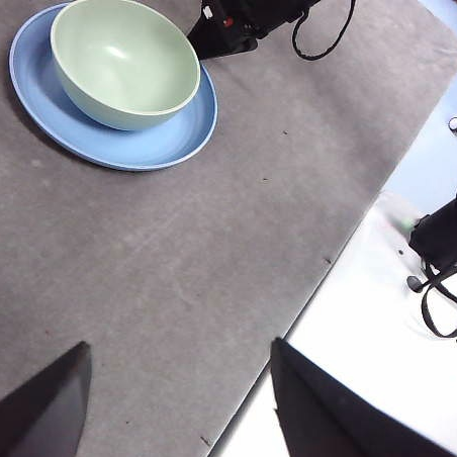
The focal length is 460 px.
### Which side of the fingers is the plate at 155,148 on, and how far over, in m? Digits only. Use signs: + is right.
-0.028

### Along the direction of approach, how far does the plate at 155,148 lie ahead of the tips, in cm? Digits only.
34.7

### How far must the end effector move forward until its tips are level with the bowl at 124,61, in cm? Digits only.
41.8

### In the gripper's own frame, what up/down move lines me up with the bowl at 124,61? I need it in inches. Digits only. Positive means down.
-3.2

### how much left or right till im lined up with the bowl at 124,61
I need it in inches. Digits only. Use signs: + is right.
-2.4

